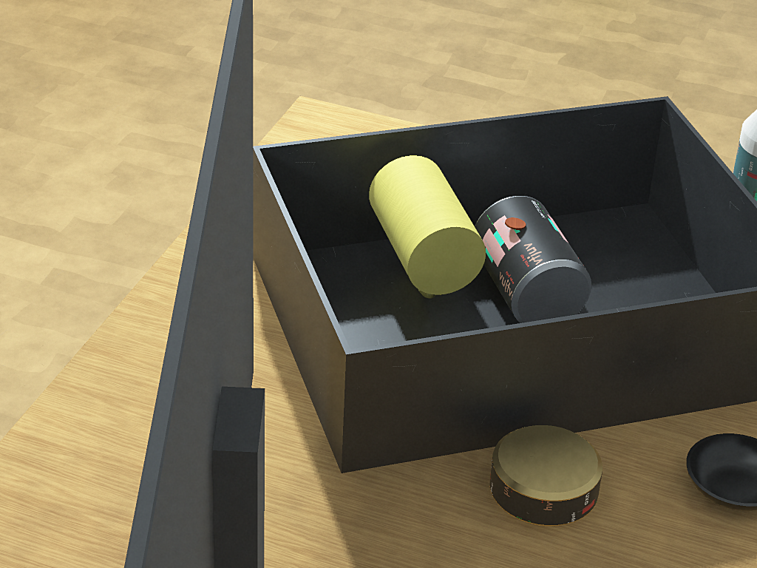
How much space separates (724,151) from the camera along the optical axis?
3101 millimetres

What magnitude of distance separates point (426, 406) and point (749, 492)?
26.3 centimetres

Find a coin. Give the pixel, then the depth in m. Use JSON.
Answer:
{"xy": [515, 223], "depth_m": 1.485}

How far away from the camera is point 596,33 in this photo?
3.45m

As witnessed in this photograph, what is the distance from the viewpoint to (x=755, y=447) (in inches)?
53.43

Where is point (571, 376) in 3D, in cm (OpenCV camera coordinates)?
(15.3, 7.4, 134.7)

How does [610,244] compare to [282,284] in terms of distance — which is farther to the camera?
[610,244]

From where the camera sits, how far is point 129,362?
143.4 centimetres

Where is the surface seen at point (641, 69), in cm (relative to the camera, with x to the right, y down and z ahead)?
(51.6, -42.0, 333.4)

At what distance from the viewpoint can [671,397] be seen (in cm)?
139.5

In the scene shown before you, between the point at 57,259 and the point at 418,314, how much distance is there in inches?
53.70

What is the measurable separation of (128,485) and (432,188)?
37.4cm

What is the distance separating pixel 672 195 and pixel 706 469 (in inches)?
13.56

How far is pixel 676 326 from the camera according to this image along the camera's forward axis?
134.8 centimetres

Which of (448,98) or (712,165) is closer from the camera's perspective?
(712,165)

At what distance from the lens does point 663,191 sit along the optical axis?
5.323 feet

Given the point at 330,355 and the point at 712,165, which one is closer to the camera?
the point at 330,355

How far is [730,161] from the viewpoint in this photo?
10.083 feet
